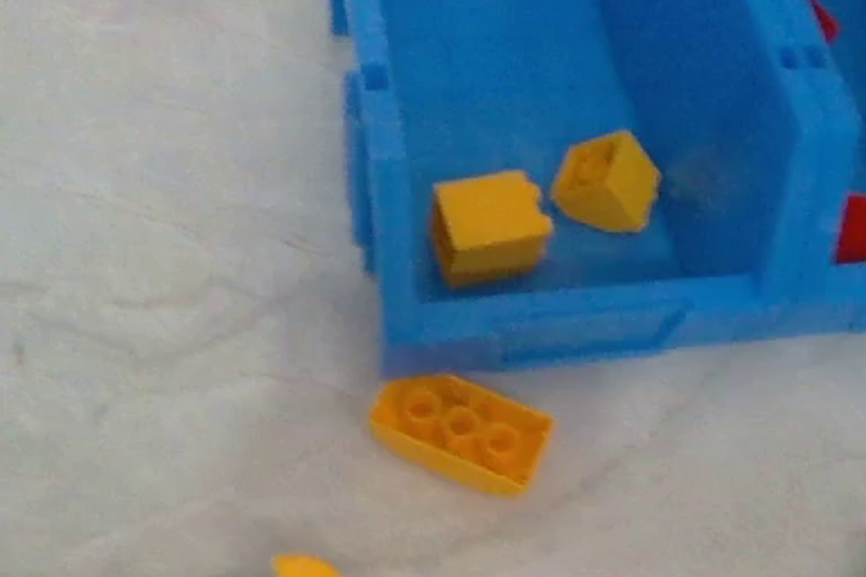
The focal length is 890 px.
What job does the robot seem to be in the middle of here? It seems to be sorting toy bricks into bins by colour.
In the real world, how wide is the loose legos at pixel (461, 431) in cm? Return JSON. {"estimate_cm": 3.5}
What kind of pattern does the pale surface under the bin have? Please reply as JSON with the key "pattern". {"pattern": "marbled, with faint grey veins"}
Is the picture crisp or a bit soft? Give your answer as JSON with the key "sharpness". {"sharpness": "a bit soft and grainy"}
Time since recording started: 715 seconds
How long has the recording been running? The recording has been running for 715 seconds.
